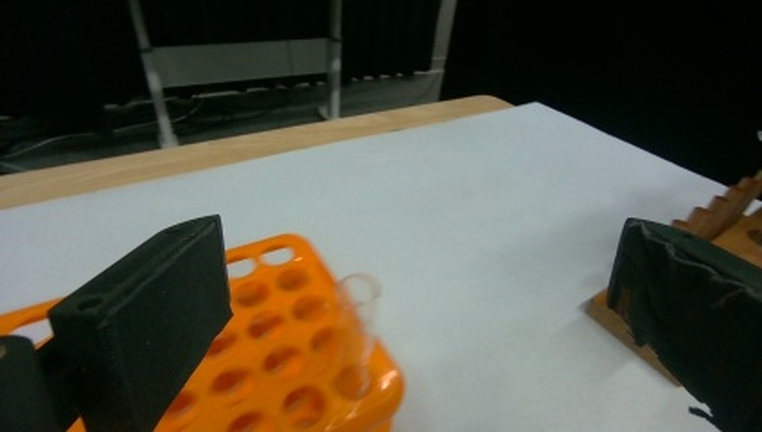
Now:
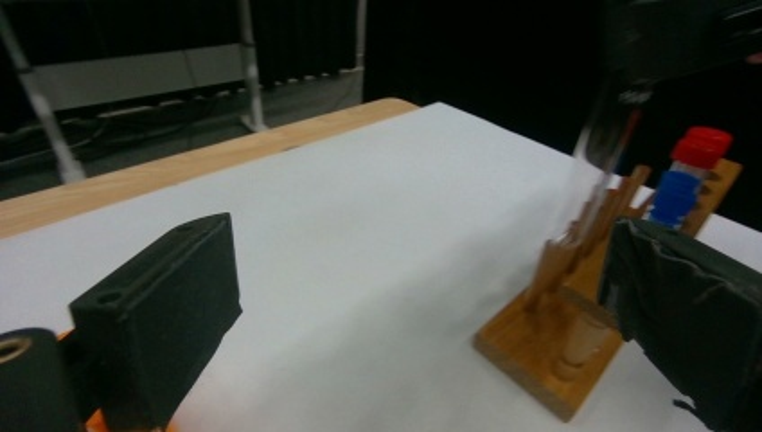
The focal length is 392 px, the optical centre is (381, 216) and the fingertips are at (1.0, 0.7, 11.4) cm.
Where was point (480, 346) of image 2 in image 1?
[593, 311]
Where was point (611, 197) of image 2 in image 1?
[720, 203]
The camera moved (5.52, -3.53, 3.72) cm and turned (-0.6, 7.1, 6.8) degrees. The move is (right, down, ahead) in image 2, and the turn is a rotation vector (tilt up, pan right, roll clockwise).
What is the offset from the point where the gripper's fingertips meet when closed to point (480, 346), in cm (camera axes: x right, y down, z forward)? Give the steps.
Match in image 1: (593, 311)
Lens distortion: small
Corrected for the turn = (593, 311) rotated by (0.6, -7.1, -6.8) degrees = (542, 280)
Shift in y = 280 − 346 = -66 px
Pixels from centre = 280 − 216 = 64 px
Depth = (focal length × move down − pixels from centre × move ahead) / shift = (392 × (-3.53) − 64 × 3.72) / (-66) = (-1383.76 − 238.08) / (-66) = -1621.84 / (-66) = 24.6 cm
Right of the camera = (x − centre x) × depth / focal length = (480 − 381) × 24.6 / 392 = 6.2 cm
Down from the camera = (y − centre y) × depth / focal length = (346 − 216) × 24.6 / 392 = 8.2 cm
Offset = (right, down, depth) − fingertips = (6.2, 8.2, 24.6) − (1.0, 0.7, 11.4) = (5.2, 7.5, 13.2) cm
Would closing now pinch that exact spot? no
